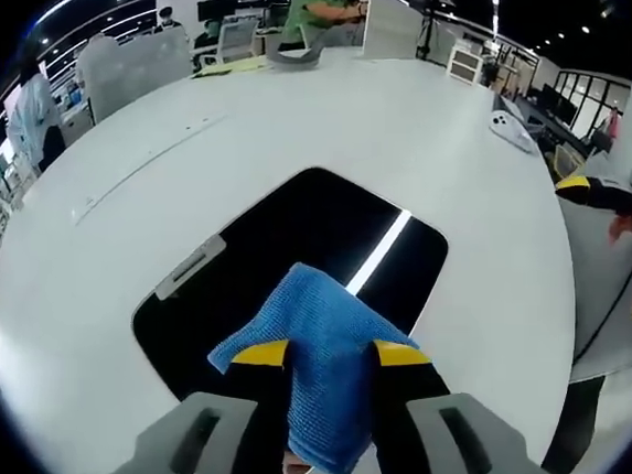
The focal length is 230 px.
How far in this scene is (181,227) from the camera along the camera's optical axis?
7.39 inches

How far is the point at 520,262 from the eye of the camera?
17.3 centimetres

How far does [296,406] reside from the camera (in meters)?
0.094

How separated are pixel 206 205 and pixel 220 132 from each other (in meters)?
0.156

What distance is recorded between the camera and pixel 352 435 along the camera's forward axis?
0.267 ft

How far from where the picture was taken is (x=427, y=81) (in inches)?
24.32

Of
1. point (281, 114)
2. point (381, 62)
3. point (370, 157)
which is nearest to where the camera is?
point (370, 157)

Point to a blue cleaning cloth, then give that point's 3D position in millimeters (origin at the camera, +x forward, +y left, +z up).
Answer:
(317, 356), at (109, 0, -62)

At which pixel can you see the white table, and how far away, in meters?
(322, 114), 0.333 meters

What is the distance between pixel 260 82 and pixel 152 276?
0.511 metres

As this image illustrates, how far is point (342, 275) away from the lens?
0.159m

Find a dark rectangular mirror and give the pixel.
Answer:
(289, 246)

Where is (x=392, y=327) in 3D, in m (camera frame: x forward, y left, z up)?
(0.123, -0.044, -0.053)

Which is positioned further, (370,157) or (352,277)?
(370,157)

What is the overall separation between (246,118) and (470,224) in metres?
0.342

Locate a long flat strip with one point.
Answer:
[148,161]

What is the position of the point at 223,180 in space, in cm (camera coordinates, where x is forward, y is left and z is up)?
(22.7, 9.7, 6.0)

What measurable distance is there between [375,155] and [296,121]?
5.27 inches

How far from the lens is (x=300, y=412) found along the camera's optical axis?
3.60 inches

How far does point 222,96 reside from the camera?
0.408 meters

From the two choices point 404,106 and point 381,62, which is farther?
point 381,62
